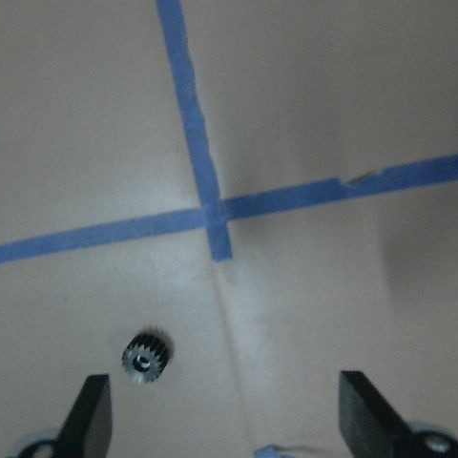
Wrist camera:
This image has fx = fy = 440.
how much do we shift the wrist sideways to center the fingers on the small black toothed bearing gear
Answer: Left: 3.3 cm
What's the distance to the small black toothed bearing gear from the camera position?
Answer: 21.9 cm
